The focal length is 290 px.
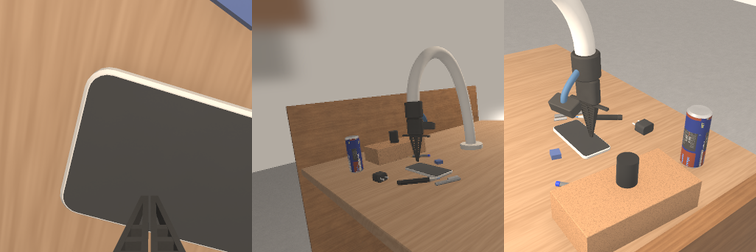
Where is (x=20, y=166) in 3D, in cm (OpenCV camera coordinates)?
(-5.1, 2.0, 15.0)

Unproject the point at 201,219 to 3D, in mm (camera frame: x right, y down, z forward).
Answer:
(37, 45, 142)

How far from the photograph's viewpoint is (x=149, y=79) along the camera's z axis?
12.4 centimetres

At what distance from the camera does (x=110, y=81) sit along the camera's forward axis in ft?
0.397

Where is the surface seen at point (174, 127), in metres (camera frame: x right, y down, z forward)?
(0.021, 0.001, 0.126)

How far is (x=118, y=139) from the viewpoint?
0.130 meters

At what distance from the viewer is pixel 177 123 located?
4.91 inches

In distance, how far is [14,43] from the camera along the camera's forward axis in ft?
0.419

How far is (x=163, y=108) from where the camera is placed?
0.404 ft

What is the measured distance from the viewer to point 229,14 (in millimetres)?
113

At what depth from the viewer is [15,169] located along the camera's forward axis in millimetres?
151

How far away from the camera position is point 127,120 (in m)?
0.127
